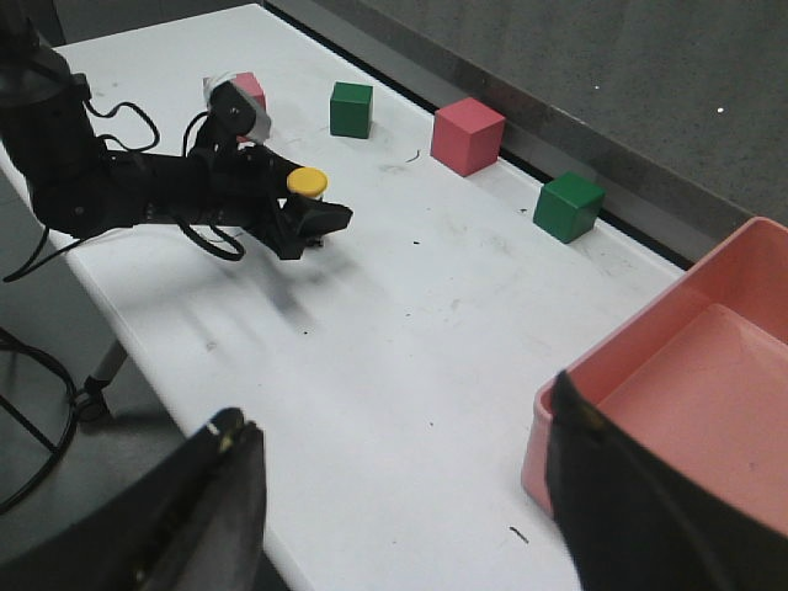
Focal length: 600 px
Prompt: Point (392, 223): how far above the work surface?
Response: It's 0.000 m up.

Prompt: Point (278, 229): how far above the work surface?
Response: It's 0.076 m up.

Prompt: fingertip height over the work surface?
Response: I'd estimate 0.311 m.

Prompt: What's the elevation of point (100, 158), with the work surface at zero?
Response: Its height is 0.163 m.

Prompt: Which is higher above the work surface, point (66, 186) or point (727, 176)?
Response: Point (66, 186) is higher.

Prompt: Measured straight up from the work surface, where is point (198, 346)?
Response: Its height is 0.000 m.

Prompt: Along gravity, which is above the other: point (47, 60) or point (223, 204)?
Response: Point (47, 60) is higher.

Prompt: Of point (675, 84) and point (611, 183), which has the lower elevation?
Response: Point (611, 183) is lower.

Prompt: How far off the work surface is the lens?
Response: The camera is at 0.415 m.

